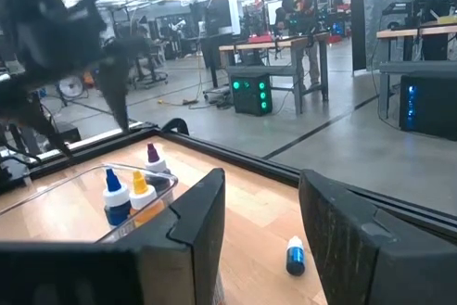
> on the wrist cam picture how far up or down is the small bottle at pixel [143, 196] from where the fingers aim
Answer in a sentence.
In the end effector frame, the vertical misalignment between the approach axis and the small bottle at pixel [143, 196] is 11.4 centimetres down.
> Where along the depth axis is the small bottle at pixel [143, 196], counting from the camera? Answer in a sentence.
The distance between the lens and the small bottle at pixel [143, 196] is 31.3 centimetres.
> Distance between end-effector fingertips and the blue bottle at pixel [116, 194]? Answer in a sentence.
The gap between the jaw tips and the blue bottle at pixel [116, 194] is about 25.3 centimetres.
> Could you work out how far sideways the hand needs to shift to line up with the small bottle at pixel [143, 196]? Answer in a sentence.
The off-center distance of the small bottle at pixel [143, 196] from the gripper centerline is 10.4 centimetres left.
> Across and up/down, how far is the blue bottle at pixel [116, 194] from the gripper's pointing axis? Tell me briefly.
The gripper should go 13.5 centimetres left and 11.5 centimetres down.
